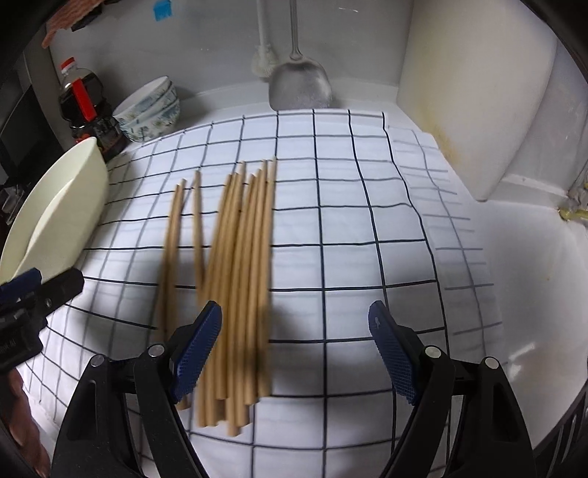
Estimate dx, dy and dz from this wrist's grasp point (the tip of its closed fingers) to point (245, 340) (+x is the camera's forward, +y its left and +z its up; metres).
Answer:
(0.016, 0.036, -0.026)

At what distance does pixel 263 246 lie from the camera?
7.19 inches

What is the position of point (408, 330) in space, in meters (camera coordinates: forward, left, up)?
(0.083, -0.048, -0.034)

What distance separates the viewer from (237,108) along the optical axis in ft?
1.142

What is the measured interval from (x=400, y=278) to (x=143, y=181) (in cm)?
32.8

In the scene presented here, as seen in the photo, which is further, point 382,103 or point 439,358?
point 382,103

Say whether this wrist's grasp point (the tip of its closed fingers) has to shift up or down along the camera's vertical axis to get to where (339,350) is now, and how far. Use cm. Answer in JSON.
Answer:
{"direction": "down", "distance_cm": 3.1}

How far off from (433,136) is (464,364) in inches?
13.01

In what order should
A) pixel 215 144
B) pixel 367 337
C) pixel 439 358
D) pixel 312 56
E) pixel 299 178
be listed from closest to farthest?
pixel 439 358 → pixel 367 337 → pixel 299 178 → pixel 215 144 → pixel 312 56

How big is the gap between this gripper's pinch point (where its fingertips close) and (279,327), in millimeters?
32

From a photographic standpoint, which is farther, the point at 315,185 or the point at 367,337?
the point at 315,185

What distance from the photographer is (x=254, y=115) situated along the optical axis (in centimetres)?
26.5

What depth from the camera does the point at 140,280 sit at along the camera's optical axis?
0.175m

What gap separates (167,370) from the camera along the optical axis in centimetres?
6.3

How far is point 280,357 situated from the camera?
0.464ft

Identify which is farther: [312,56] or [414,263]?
[312,56]

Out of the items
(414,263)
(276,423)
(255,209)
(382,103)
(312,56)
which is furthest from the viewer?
(382,103)

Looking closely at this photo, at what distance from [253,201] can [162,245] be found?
3.96 inches

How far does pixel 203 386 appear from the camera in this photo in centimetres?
12.6

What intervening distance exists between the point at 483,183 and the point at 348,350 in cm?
24.6

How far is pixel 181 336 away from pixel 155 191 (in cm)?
23.0

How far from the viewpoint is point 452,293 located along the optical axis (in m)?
0.154

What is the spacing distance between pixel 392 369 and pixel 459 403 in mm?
110

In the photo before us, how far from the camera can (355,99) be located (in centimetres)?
35.0

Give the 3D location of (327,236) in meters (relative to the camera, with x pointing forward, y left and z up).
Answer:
(0.188, -0.027, 0.011)

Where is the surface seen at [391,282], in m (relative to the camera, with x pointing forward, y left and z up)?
(0.163, -0.075, -0.025)

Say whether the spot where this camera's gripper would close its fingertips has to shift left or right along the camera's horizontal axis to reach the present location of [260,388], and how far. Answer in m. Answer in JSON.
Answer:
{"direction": "left", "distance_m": 0.024}
